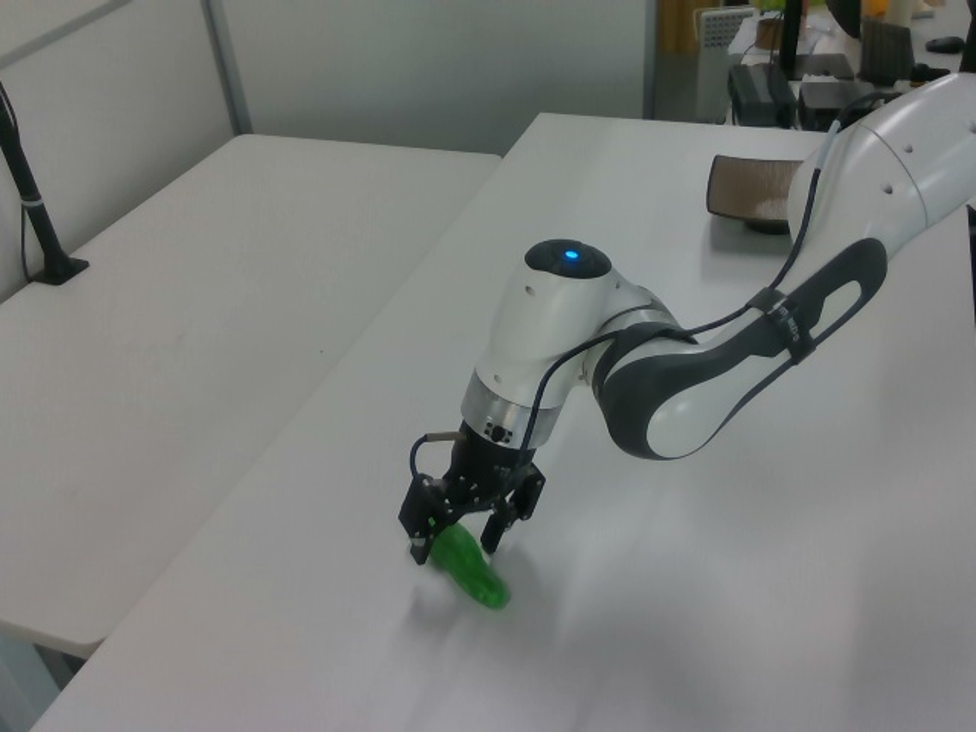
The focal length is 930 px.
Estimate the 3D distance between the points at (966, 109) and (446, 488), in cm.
54.4
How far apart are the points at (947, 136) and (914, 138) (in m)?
0.025
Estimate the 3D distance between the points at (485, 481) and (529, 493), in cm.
9.3
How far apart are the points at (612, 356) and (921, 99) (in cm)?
32.8
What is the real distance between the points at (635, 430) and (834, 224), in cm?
22.7
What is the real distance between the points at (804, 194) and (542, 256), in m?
0.223
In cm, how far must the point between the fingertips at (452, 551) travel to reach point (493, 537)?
4.5
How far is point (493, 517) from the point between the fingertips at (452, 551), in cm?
5.4
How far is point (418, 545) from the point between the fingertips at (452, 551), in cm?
5.8
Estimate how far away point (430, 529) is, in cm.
88.3
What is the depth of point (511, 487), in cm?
85.9
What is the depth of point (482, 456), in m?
0.836
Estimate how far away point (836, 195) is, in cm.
74.6
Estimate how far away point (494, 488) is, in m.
0.852
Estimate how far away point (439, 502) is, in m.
0.901
